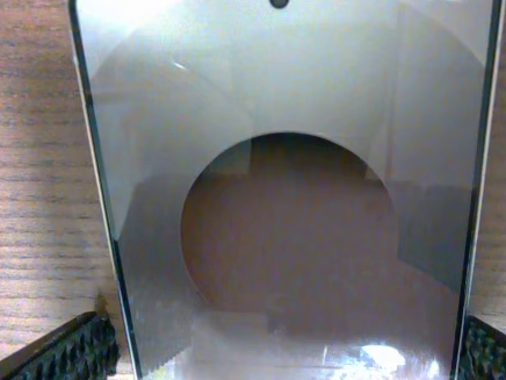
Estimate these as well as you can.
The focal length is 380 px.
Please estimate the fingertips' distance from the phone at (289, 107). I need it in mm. 57
